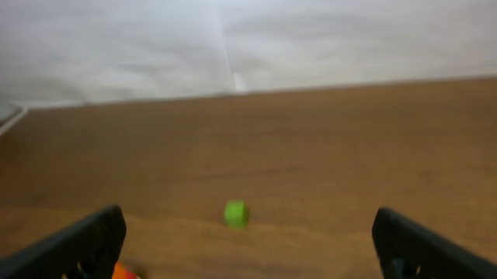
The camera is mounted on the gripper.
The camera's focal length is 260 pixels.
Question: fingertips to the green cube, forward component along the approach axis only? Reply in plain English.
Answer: About 7.8 inches along the axis.

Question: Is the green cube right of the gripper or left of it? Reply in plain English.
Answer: I'm going with left.

